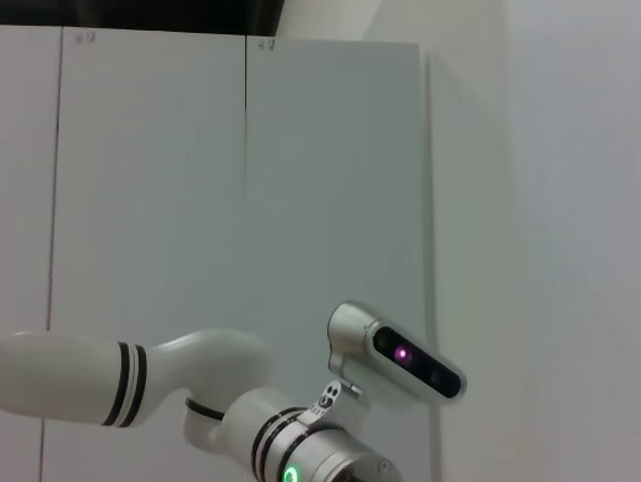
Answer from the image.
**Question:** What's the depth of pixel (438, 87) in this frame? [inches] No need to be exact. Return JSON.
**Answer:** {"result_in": 52}

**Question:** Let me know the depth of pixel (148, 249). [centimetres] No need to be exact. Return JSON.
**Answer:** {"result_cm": 129}

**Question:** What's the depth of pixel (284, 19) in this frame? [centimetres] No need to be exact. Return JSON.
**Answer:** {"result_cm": 271}

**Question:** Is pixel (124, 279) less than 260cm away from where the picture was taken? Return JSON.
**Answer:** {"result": true}

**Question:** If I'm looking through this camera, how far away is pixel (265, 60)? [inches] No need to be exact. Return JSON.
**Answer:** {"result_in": 54}

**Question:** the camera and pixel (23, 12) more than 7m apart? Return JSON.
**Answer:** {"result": false}

